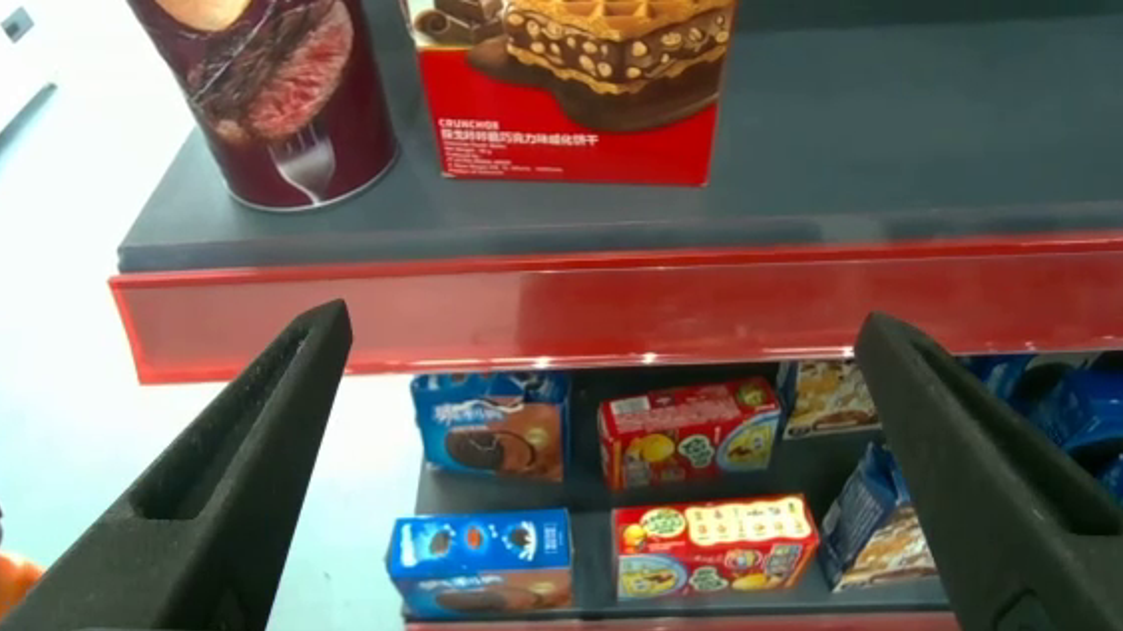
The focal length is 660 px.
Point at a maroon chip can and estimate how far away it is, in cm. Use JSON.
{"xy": [269, 58], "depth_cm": 19.2}
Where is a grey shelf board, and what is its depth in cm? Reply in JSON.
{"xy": [970, 118], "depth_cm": 24.8}
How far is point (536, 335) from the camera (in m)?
0.228
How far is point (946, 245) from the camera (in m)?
0.212
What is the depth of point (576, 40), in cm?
19.3
